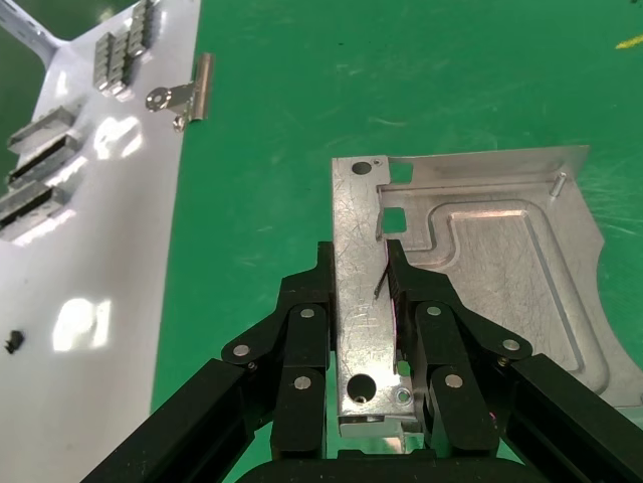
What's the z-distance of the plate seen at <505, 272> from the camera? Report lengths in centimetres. I'd say 18.6 centimetres.
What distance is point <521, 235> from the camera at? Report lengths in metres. 0.194 metres, roughly.
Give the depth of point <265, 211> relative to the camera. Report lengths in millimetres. 293 millimetres.
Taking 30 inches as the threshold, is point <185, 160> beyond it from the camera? nope
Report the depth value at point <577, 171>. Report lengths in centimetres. The depth is 20.8 centimetres.
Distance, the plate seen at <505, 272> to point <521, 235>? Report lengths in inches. 0.8 inches or so.
